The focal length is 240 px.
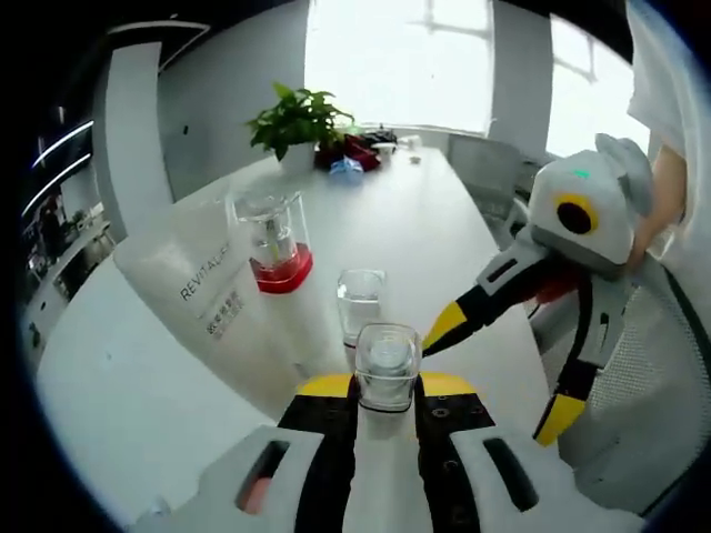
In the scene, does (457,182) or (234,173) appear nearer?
(457,182)

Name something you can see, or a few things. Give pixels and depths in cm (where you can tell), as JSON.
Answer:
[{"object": "white table", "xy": [432, 228], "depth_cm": 44.8}, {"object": "red collar", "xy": [284, 274], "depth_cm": 12.4}, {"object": "small clear-capped bottle", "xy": [388, 365]}, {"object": "white tube", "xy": [212, 307], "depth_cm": 7.2}, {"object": "potted plant", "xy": [298, 119], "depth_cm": 67.4}]

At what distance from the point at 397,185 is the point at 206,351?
26.72 inches

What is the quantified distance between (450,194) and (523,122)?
5.941ft

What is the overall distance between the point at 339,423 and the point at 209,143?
123.16 inches

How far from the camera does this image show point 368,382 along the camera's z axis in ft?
0.309

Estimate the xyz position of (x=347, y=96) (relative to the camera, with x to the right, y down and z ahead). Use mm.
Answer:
(-292, -1652, 1719)

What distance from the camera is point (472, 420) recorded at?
64mm

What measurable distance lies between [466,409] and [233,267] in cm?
10.7

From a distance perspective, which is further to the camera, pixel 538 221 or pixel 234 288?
pixel 538 221

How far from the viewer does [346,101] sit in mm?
1754

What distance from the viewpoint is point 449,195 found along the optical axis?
2.028 feet

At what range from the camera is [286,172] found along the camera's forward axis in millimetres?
776

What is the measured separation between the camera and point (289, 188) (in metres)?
0.679

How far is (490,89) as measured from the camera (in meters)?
1.396

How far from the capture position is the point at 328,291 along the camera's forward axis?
11.85 inches

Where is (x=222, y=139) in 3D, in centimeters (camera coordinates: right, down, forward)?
(-177.1, -152.4, 190.7)

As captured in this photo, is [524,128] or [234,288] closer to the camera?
[234,288]
